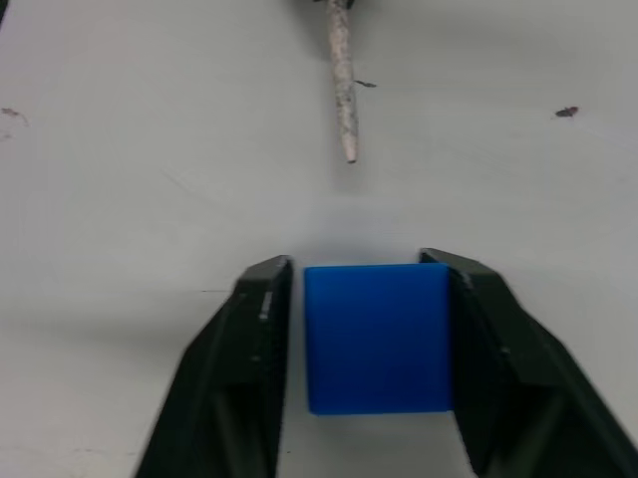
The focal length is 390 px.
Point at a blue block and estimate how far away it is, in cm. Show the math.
Position in the image: (377, 341)
Endpoints: (375, 266), (380, 412)
Apparent size = √((380 − 375)² + (412 − 266)²) = 146 px
Real size ≈ 2.9 cm
Distance = focal length × real size ÷ apparent size = 390 × 2.9 ÷ 146 = 7.7 cm
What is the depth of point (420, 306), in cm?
7.9
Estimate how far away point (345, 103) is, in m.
0.102
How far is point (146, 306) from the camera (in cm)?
9.8
